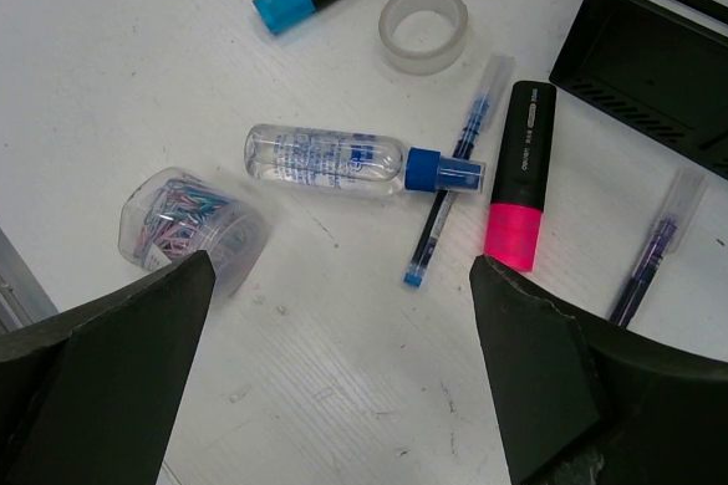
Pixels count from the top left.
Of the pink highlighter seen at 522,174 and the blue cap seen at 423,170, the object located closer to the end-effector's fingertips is the blue cap.
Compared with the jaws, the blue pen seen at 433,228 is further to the right in the image.
